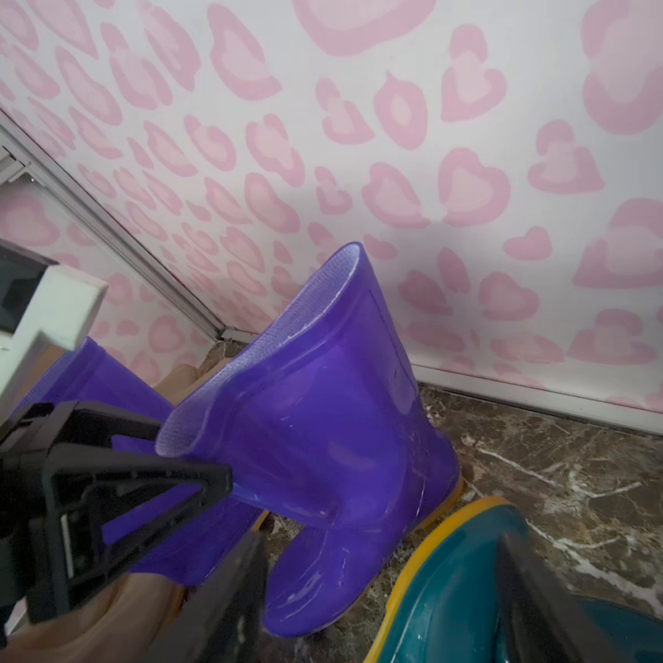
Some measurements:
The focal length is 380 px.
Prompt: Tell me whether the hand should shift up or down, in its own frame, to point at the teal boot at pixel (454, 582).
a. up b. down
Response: b

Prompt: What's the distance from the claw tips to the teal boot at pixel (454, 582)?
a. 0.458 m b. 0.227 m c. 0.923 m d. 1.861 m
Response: b

